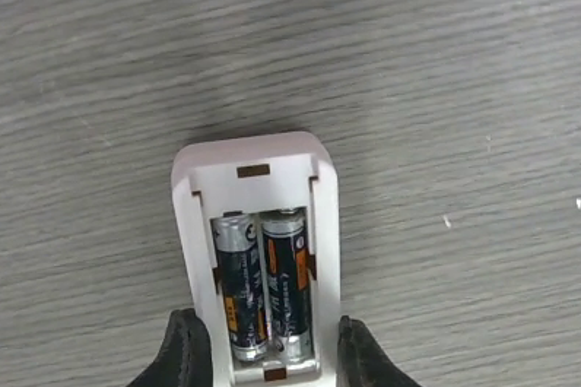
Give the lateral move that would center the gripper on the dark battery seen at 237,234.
0.9 centimetres to the left.
